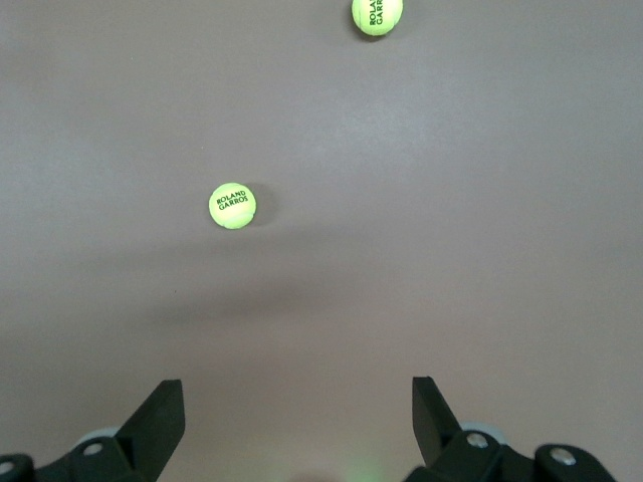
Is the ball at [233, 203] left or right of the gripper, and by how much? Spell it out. eleven centimetres left
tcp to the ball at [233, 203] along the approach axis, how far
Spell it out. forty centimetres
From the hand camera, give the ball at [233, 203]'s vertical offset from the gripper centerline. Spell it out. seven centimetres up
